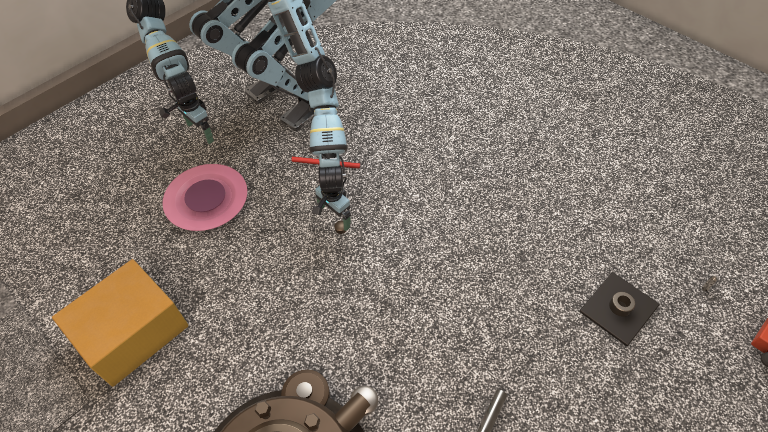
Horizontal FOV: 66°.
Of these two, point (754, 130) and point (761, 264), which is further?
point (754, 130)

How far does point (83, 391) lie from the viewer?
1.71 metres

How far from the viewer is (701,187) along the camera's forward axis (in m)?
2.11

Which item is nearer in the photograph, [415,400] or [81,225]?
[415,400]

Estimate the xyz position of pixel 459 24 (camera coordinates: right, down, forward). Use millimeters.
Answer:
(343, -870, 2674)

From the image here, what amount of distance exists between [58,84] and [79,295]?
94.8 cm

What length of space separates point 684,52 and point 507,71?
2.564 ft

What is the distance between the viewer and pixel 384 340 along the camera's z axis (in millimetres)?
1793

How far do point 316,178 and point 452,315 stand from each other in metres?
0.72

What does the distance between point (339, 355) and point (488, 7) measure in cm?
180.9

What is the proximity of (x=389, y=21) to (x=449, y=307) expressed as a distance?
146.0cm

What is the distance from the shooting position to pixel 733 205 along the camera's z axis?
206.4 centimetres

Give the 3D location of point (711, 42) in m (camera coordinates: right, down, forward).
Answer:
(1.412, -0.748, 2.537)

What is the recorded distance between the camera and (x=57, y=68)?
92.61 inches

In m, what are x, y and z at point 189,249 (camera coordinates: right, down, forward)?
(-0.659, 0.114, 1.996)

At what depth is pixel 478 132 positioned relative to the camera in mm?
2286

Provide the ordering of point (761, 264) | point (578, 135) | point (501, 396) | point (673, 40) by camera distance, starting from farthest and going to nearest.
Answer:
point (673, 40) → point (578, 135) → point (761, 264) → point (501, 396)

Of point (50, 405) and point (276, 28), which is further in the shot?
point (276, 28)

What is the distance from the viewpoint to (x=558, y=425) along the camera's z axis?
1639mm

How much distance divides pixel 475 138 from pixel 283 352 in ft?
3.56

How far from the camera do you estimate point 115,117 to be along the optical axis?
7.763ft

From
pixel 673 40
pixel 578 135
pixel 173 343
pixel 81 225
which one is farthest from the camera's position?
pixel 673 40

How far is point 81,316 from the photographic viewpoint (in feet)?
5.51
